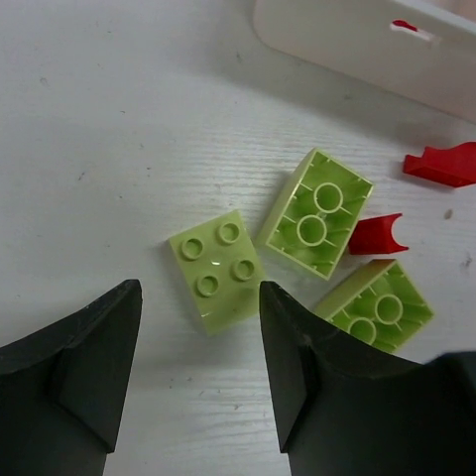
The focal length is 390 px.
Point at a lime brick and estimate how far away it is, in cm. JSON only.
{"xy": [215, 255], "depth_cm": 15.8}
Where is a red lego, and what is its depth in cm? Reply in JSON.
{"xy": [456, 168], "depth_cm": 18.2}
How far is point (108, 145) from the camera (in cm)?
17.3
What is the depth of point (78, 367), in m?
0.083
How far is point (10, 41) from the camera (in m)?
0.168
